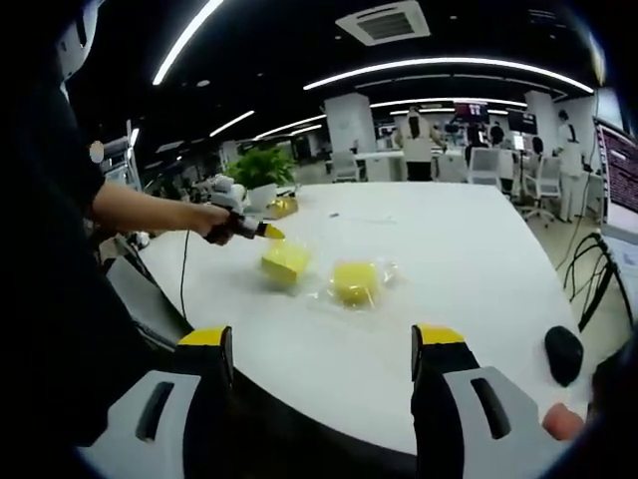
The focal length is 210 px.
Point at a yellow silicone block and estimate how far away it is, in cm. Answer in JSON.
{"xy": [284, 263], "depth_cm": 40.2}
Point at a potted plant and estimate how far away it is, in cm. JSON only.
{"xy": [260, 170], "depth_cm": 93.2}
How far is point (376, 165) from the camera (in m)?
3.135
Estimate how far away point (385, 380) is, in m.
0.200
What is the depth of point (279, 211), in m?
0.857
